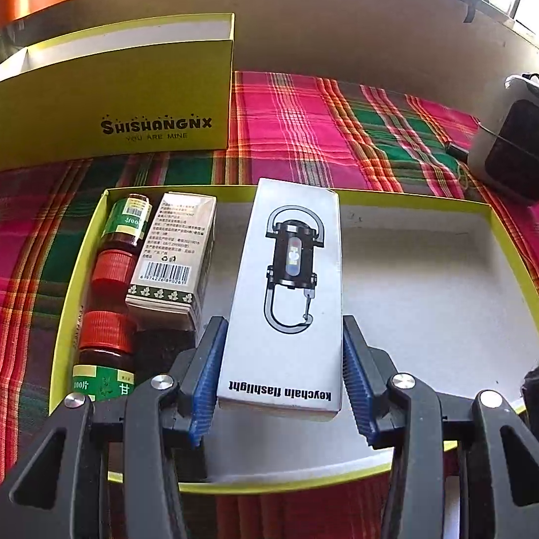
| the white cardboard keychain-flashlight box near (284, 344) width, estimated | 0.040 meters |
| the yellow box near (147, 83) z distance from camera | 0.182 meters |
| distance from the yellow box near (147, 83) to the white cardboard keychain-flashlight box near (284, 344) | 0.199 meters |
